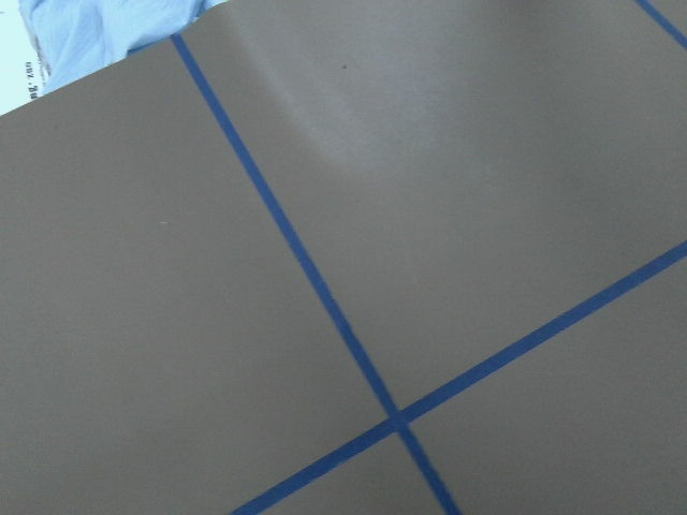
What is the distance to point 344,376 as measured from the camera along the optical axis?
0.363m

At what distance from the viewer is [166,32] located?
505mm

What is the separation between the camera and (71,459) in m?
0.354

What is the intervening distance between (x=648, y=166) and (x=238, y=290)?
34.5 centimetres

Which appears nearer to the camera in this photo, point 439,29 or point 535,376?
point 535,376

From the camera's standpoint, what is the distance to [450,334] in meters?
0.369

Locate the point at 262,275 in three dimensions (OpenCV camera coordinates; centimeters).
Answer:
(-6.4, 1.2, 39.1)

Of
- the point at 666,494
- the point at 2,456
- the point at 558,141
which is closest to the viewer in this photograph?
the point at 666,494

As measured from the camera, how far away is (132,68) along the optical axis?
46.4cm

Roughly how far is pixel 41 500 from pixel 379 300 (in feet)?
0.908

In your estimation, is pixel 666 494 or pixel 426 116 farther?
pixel 426 116

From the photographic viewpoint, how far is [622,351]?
1.176 feet

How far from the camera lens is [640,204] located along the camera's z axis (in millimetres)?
395

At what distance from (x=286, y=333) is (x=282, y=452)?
84 millimetres

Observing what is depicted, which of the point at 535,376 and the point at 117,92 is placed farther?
the point at 117,92

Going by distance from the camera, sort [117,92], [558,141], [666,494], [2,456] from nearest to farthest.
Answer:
[666,494]
[2,456]
[558,141]
[117,92]

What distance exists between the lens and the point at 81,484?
348 millimetres

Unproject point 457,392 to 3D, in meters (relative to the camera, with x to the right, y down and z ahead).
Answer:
(0.081, 0.094, 0.355)

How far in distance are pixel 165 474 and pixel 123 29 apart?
17.57 inches

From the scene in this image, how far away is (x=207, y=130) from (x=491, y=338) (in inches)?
11.55

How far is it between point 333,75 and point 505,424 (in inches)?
12.71

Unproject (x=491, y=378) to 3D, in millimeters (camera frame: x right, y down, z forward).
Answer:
(105, 84, 357)

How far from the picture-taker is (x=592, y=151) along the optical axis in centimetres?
41.2
